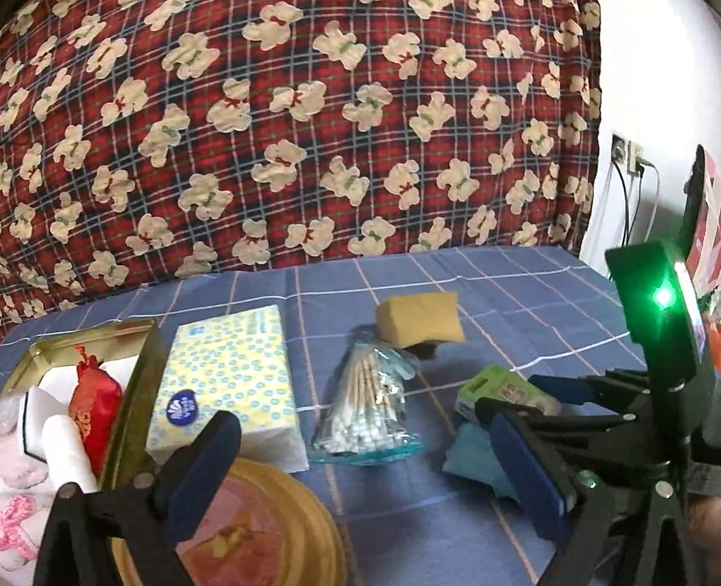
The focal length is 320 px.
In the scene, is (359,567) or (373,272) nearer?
(359,567)

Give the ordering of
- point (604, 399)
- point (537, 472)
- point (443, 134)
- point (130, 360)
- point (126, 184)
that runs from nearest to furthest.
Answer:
point (537, 472) → point (604, 399) → point (130, 360) → point (126, 184) → point (443, 134)

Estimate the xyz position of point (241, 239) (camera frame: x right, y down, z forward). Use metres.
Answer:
(-0.174, -0.082, 0.433)

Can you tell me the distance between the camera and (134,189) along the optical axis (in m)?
0.332

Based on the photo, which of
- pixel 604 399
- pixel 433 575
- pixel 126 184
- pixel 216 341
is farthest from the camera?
pixel 126 184

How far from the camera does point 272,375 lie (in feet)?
0.582

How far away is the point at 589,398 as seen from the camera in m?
0.161

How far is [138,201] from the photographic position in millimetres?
343

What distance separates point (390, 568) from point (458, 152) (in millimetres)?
519

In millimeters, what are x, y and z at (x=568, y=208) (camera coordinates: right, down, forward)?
(419, -183, 518)

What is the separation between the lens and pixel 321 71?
0.341 meters

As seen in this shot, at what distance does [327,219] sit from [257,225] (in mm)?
103

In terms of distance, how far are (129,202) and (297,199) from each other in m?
0.249

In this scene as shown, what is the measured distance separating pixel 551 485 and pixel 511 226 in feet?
1.844

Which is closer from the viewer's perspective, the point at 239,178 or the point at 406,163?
the point at 239,178

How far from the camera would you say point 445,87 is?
397 mm

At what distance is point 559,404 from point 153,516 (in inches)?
9.47

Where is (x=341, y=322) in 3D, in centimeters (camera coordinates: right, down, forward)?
(-2.1, 3.1, 32.8)

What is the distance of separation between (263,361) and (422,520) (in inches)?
5.45

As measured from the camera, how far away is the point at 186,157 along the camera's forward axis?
341 mm

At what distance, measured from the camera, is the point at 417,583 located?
10.5 cm

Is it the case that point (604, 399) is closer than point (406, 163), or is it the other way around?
point (604, 399)

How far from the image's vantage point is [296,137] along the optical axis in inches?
14.93
